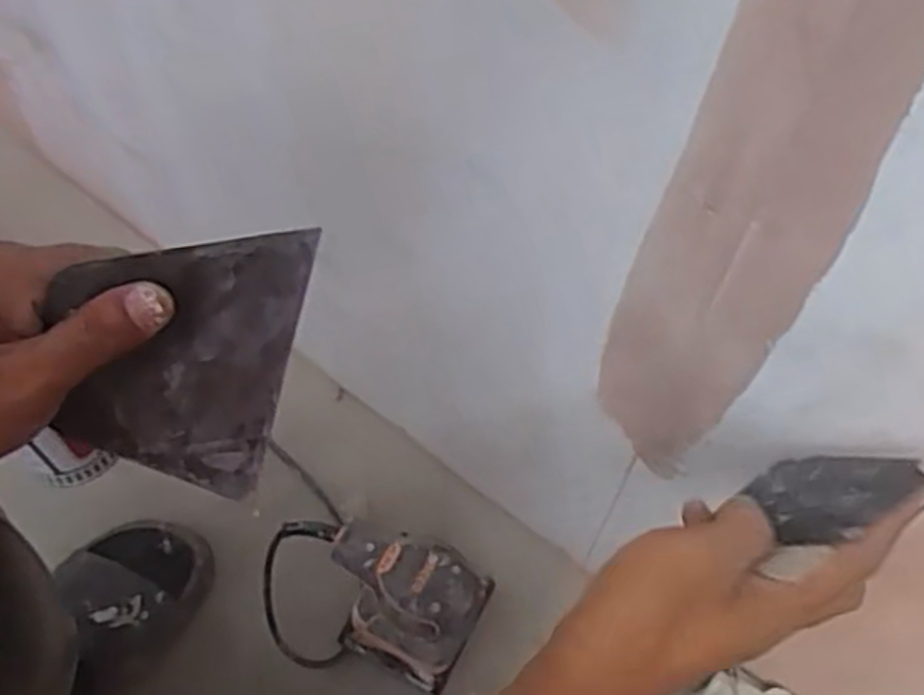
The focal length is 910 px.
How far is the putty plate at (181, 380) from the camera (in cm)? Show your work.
Edge pixels: (38, 307), (303, 306)
True span ≈ 11.1 cm
Span in pixels = √((303 - 38)² + (307 - 306)²) = 265 px
Depth = focal length × true span / span in pixels = 910 × 11.1 / 265 = 38.1 cm
